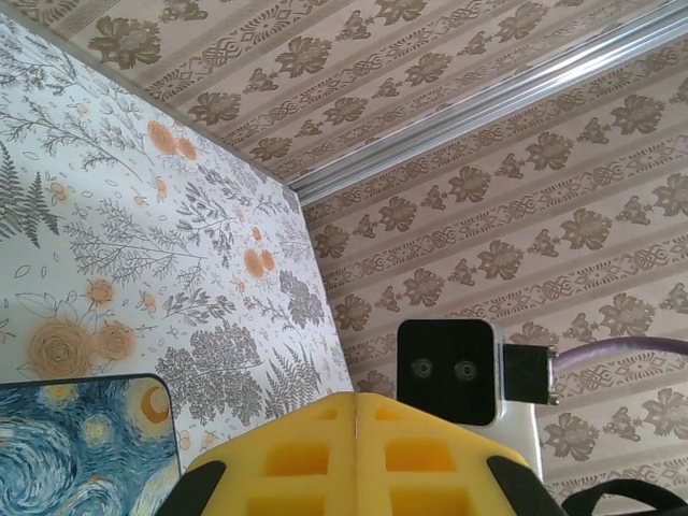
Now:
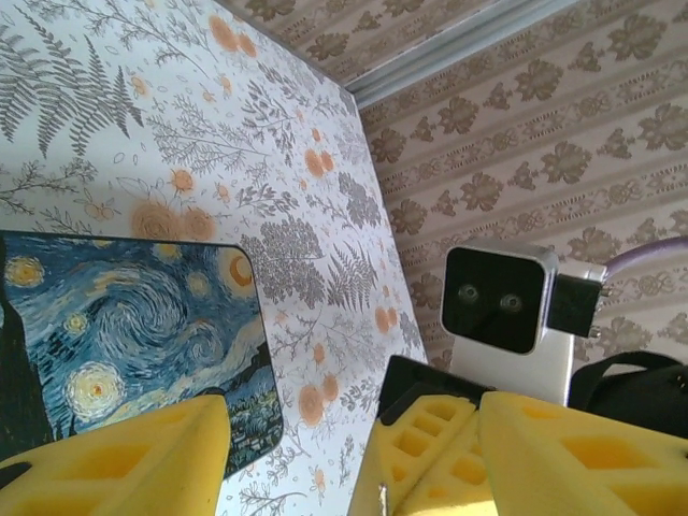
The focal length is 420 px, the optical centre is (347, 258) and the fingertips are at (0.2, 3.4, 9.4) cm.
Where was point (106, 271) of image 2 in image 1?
out of view
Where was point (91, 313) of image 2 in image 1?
out of view
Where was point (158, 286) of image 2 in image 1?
[39, 442]
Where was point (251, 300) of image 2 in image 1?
[165, 439]
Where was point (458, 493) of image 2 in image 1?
out of view
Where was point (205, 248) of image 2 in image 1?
[111, 383]
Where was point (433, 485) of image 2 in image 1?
out of view
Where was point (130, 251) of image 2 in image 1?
[6, 400]
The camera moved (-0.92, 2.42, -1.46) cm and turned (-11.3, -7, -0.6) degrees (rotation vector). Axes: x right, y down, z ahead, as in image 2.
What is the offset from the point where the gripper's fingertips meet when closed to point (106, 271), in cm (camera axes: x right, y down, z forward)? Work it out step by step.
Same point in image 1: out of view, so can't triangulate
Depth by eye ≈ 19.0 cm
Right of the camera = (x − centre x) × depth / focal length = (106 − 347) × 19.0 / 420 = -10.9 cm
Down from the camera = (y − centre y) × depth / focal length = (271 − 258) × 19.0 / 420 = 0.6 cm
Offset = (right, down, depth) − fingertips = (-10.9, 0.6, 19.0) − (0.2, 3.4, 9.4) = (-11.1, -2.8, 9.6) cm
Between the fingers? no
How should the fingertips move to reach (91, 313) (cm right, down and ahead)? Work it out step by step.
Same point in image 1: out of view, so can't triangulate
Depth by eye ≈ 18.0 cm
Right of the camera = (x − centre x) × depth / focal length = (91 − 347) × 18.0 / 420 = -11.0 cm
Down from the camera = (y − centre y) × depth / focal length = (313 − 258) × 18.0 / 420 = 2.4 cm
Offset = (right, down, depth) − fingertips = (-11.0, 2.4, 18.0) − (0.2, 3.4, 9.4) = (-11.2, -1.0, 8.6) cm
Between the fingers? no
